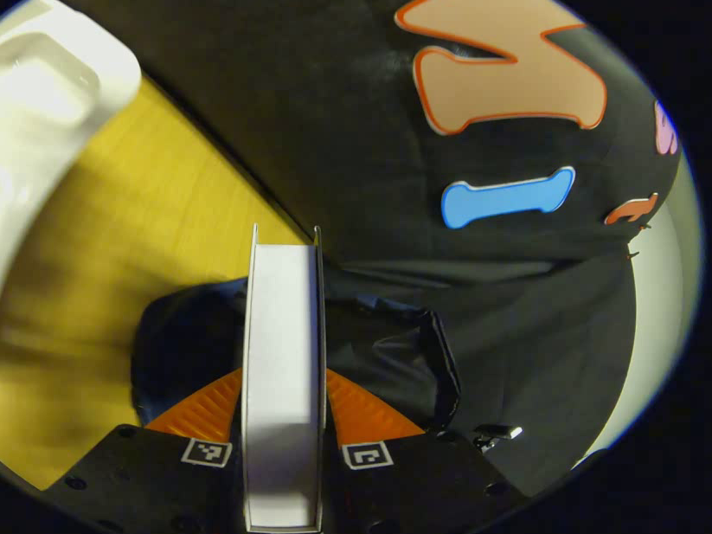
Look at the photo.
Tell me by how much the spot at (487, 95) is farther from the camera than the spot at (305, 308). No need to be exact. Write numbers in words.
One hundred six millimetres.
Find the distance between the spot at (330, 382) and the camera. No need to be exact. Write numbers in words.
One hundred thirty millimetres.
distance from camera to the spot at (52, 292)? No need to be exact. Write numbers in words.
One hundred thirty millimetres.
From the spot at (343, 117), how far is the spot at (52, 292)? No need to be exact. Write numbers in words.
Three hundred ninety-one millimetres.
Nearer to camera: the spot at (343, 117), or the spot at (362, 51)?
The spot at (362, 51).
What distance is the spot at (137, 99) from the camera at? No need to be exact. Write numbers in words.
Two hundred three millimetres.
